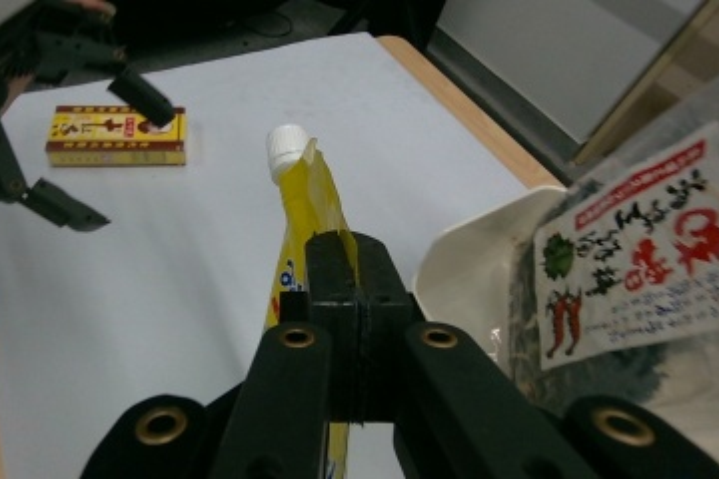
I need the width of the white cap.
21mm

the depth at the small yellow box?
398mm

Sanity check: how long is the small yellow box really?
120mm

